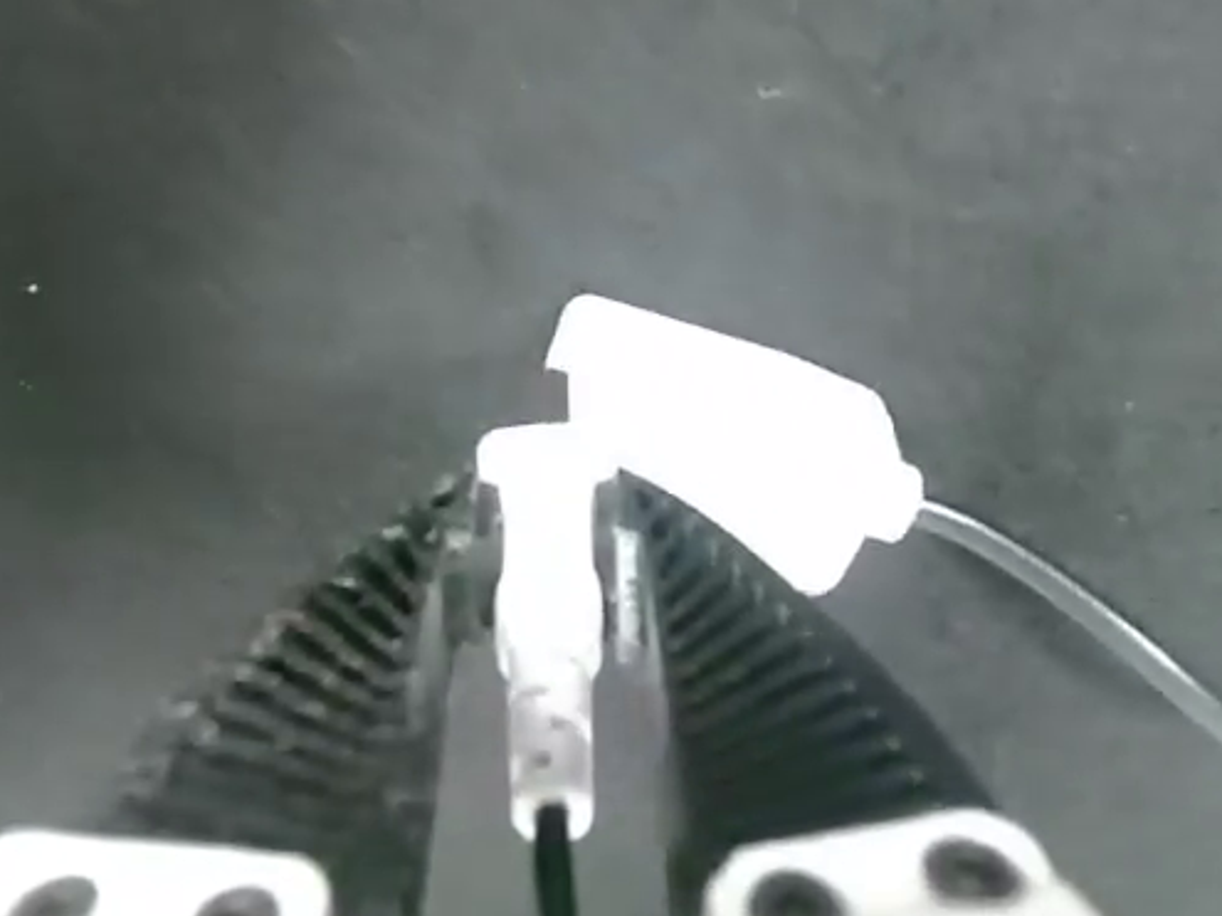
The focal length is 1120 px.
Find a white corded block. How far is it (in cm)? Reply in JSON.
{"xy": [781, 448], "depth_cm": 16.3}
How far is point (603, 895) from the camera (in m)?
0.223
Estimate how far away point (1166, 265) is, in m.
0.158
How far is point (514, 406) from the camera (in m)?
0.172
